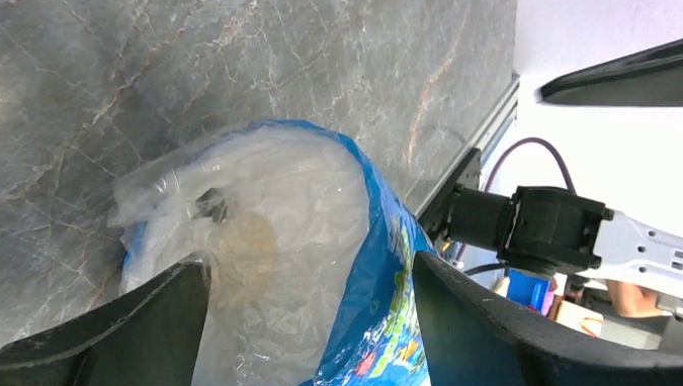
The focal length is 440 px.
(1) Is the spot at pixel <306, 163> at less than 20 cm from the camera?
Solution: yes
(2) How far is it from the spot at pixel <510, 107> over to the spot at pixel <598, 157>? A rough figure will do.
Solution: about 16 cm
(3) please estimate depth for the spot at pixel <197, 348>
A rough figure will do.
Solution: about 12 cm
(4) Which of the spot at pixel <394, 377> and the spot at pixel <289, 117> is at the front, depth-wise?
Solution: the spot at pixel <394, 377>
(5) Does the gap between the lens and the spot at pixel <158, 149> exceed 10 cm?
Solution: yes
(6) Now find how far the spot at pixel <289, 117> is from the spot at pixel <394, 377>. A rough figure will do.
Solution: about 15 cm
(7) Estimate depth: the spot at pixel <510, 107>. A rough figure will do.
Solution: about 68 cm
